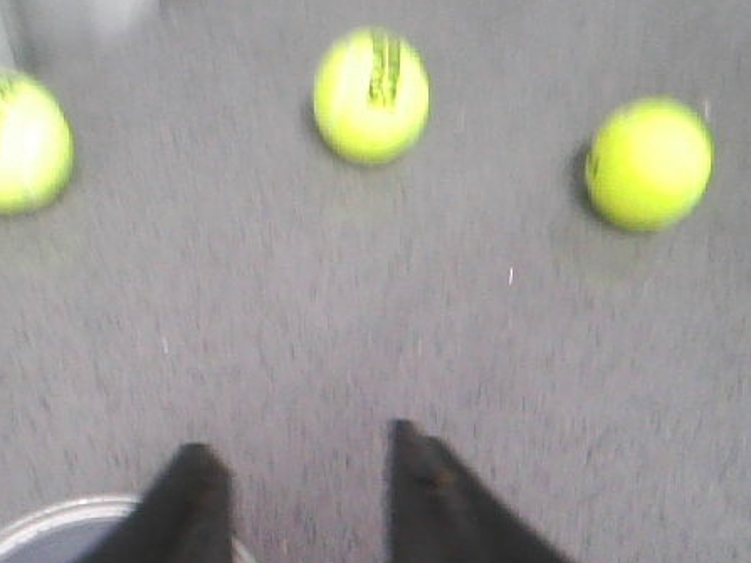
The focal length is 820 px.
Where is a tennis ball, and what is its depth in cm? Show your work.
Location: (370, 86)
Opposite edges: (371, 29), (371, 163)
Size in the image = 163 − 29 = 134 px
Physical size ≈ 7.7 cm
Distance from the camera = focal length × physical size / size in the image = 820 × 7.7 / 134 = 47.1 cm
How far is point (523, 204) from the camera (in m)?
0.500
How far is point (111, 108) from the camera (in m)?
0.515
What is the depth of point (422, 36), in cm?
57.5
